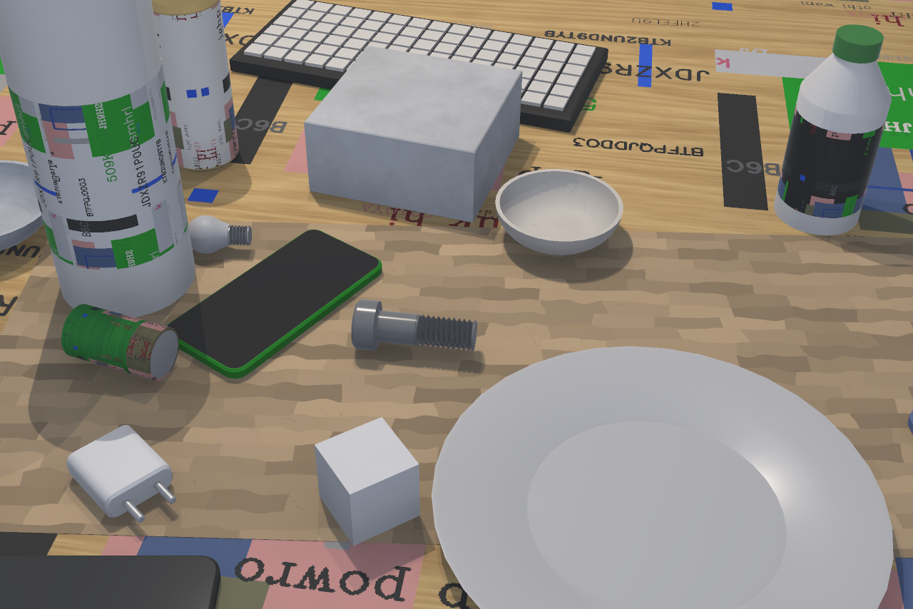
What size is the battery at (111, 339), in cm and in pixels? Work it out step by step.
Physical size ≈ 6.8 cm
Opposite edges: (64, 326), (176, 357)
Size in the image = sqrt((176 - 64)^2 + (357 - 326)^2) = 116 px
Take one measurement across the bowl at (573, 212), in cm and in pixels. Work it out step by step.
Physical size ≈ 8.7 cm
Opposite edges: (496, 212), (622, 212)
Size in the image = 622 - 496 = 126 px
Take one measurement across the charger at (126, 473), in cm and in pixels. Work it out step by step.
Physical size ≈ 4.1 cm
Opposite edges: (95, 502), (154, 449)
Size in the image = sqrt((154 - 95)^2 + (502 - 449)^2) = 79 px
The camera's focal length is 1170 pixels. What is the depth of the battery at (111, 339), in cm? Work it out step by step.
Distance = focal length * physical size / size in the image = 1170 * 6.8 / 116 = 68.6 cm
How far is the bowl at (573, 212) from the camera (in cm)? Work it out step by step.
Distance = focal length * physical size / size in the image = 1170 * 8.7 / 126 = 80.8 cm
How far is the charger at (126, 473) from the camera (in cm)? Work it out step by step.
Distance = focal length * physical size / size in the image = 1170 * 4.1 / 79 = 60.7 cm
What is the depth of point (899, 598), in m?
0.587
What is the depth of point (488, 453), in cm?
64.4
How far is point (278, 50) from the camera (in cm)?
100.0
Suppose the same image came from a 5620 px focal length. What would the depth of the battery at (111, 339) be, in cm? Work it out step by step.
Distance = focal length * physical size / size in the image = 5620 * 6.8 / 116 = 329.4 cm
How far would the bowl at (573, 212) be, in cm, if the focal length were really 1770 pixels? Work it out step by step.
Distance = focal length * physical size / size in the image = 1770 * 8.7 / 126 = 122.2 cm
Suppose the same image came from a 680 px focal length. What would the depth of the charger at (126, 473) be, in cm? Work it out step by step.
Distance = focal length * physical size / size in the image = 680 * 4.1 / 79 = 35.3 cm
